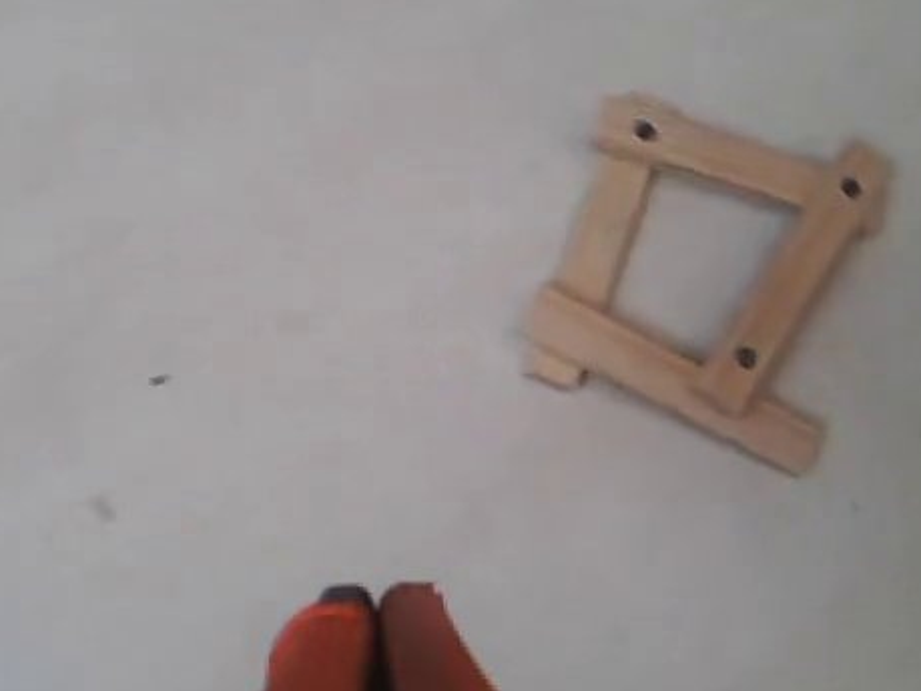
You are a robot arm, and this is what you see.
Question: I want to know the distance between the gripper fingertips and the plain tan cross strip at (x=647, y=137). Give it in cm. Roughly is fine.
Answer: Close to 28 centimetres.

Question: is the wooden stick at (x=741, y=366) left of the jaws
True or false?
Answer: false

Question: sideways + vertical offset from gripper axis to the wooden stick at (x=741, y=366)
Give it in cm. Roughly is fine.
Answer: It's 12 centimetres right and 3 centimetres down.

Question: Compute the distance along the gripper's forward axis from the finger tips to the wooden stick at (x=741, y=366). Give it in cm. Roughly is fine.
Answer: Roughly 21 centimetres ahead of the tips.

